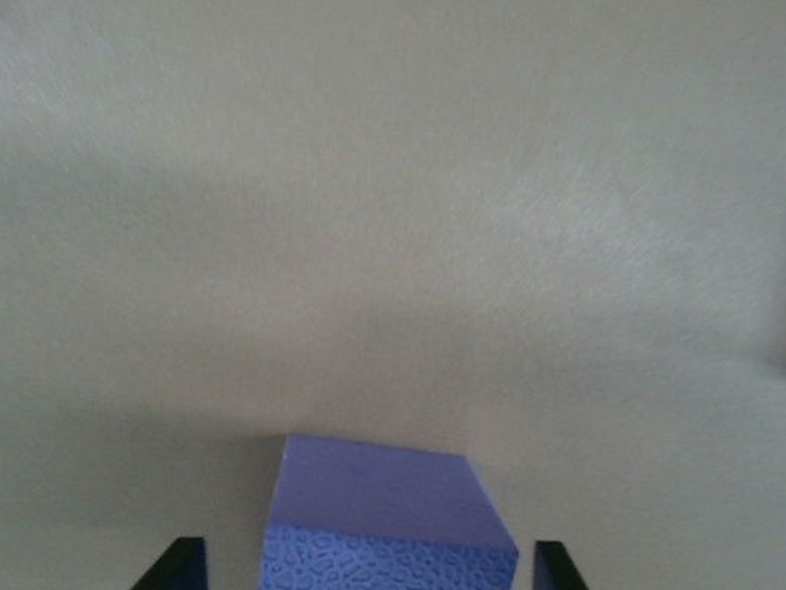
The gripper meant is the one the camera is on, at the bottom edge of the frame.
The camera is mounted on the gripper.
The Euclidean distance from the gripper fingertips to the purple block seen at 379,581 is 1.4 inches.
